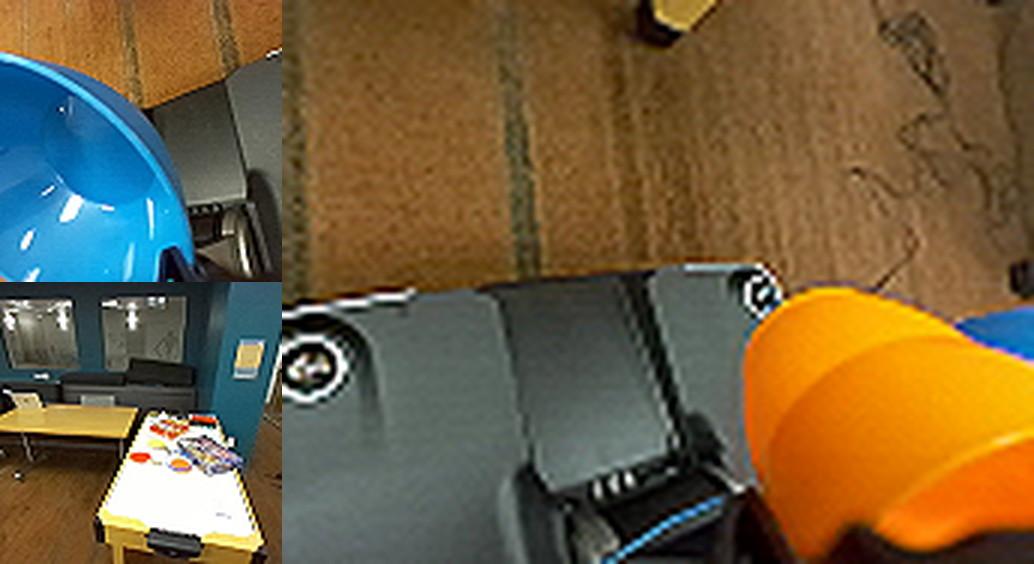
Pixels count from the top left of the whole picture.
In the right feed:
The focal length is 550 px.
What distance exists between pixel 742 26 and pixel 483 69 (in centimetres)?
71.5

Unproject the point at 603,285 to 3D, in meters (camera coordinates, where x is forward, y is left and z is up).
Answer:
(0.694, 0.068, -0.004)

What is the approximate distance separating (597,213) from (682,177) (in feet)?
0.744

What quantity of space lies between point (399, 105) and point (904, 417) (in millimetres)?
893

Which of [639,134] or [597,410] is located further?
[639,134]

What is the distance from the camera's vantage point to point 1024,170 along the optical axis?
200.2 centimetres

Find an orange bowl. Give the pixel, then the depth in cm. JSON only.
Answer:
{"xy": [928, 434], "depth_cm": 11.2}

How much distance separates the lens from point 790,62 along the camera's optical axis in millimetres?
1429

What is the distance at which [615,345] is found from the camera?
0.677 metres

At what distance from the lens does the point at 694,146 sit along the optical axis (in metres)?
1.160

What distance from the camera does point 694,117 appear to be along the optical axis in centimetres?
118.1

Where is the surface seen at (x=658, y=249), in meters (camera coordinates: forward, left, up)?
(1.042, -0.001, 0.063)

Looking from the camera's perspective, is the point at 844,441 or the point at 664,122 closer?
the point at 844,441

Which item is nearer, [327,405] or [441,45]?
[327,405]

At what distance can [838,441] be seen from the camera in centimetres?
12.7

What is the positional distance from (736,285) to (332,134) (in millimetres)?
600

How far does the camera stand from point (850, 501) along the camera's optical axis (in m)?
0.115

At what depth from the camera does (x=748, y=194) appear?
1222mm
